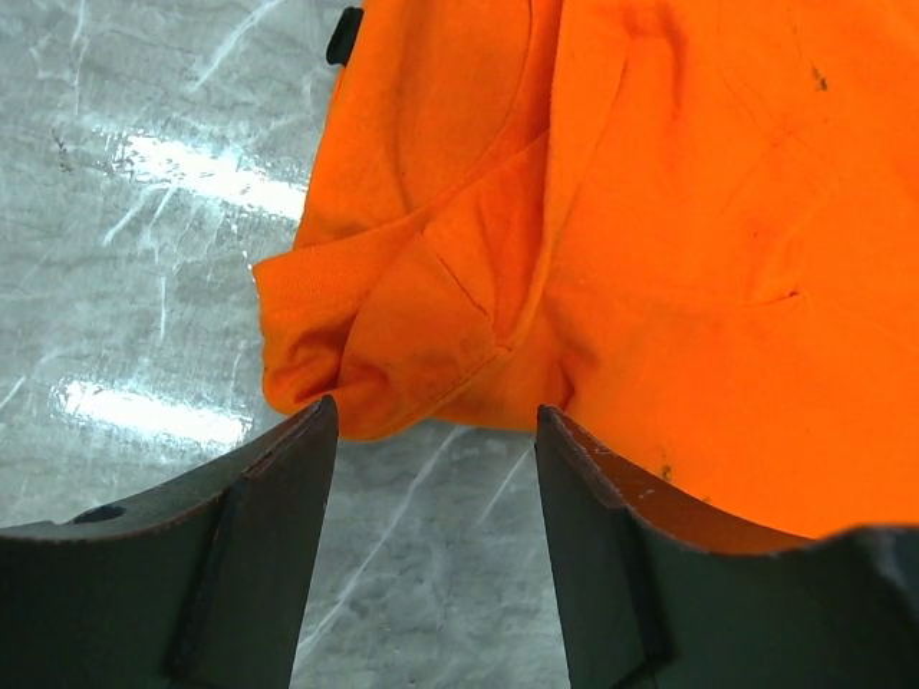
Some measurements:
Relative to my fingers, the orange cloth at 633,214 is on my right.
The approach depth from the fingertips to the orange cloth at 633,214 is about 9.5 centimeters.
